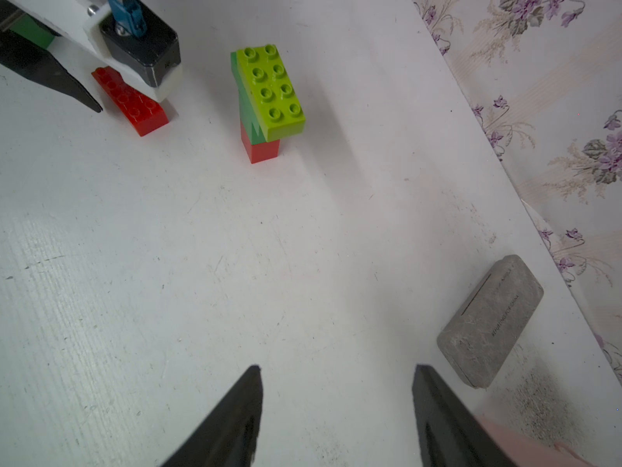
- Give the depth of pixel x=595, y=206 relative to the camera. Tell me briefly.
- It's 347 millimetres away.
- Give the depth of pixel x=67, y=258 relative to the camera. Tell me briefly.
- It's 253 millimetres away.
- Give the depth of pixel x=399, y=169 relative to the camera. Tell me briefly.
- It's 356 millimetres away.
- Give the depth of pixel x=352, y=184 relative to the camera. Tell me briefly.
- It's 334 millimetres away.
